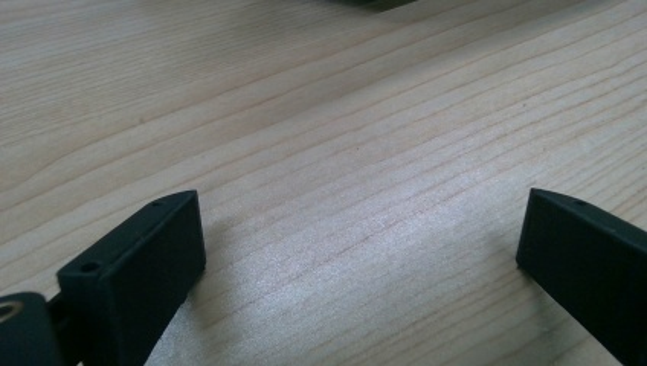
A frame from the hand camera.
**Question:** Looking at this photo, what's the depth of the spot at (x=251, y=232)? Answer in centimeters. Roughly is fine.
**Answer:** Depth: 12 centimeters.

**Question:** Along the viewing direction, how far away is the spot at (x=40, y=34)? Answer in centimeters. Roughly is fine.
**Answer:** The depth is 16 centimeters.

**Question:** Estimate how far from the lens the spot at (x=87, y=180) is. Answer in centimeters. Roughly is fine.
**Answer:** Looks like 13 centimeters.

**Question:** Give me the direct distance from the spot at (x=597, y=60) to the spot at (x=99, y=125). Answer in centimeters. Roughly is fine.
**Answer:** I get 22 centimeters.

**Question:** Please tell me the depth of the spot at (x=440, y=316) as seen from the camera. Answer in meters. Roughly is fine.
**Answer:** Looks like 0.10 meters.

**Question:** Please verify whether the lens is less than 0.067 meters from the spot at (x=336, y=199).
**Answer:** no

